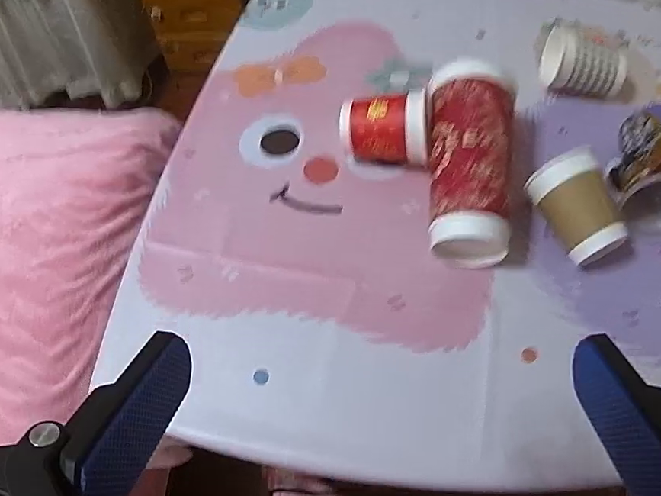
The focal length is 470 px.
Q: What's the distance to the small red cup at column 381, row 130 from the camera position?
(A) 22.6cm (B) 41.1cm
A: B
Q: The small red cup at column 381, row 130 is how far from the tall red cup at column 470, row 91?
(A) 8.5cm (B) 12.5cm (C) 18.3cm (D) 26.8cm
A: A
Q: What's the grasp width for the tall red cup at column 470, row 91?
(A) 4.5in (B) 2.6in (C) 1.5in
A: B
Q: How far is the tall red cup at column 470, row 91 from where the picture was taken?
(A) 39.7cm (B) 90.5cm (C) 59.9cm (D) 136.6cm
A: A
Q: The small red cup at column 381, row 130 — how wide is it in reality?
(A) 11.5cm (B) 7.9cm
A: B
